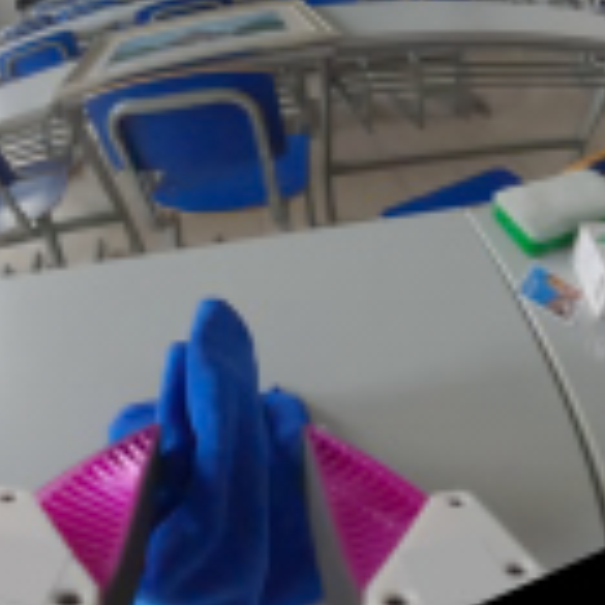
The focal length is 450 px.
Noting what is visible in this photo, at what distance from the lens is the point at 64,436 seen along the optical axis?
11.75 inches

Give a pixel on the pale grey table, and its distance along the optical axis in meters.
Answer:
(18, 354), 0.355 meters

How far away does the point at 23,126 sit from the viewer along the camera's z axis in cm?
83.3

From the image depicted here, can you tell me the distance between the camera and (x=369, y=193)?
177.1 cm

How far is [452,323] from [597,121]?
5.312 feet

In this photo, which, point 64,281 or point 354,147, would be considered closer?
point 64,281

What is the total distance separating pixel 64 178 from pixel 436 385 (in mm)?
1316

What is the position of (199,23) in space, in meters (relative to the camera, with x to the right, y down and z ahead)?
(-0.264, -0.768, 1.055)

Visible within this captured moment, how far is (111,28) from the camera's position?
1.55m

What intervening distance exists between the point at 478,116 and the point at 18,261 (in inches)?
92.23

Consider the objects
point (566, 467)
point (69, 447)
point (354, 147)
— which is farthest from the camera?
point (354, 147)

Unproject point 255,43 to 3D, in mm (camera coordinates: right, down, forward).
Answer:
(-85, -552, 857)

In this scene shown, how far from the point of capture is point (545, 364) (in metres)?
0.31

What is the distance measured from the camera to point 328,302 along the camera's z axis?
37.6 cm

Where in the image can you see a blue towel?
(219, 457)

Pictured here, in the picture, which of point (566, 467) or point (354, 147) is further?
point (354, 147)

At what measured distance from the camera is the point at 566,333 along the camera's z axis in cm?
32.6

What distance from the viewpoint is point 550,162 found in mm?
1871

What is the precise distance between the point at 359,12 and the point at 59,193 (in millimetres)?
1006
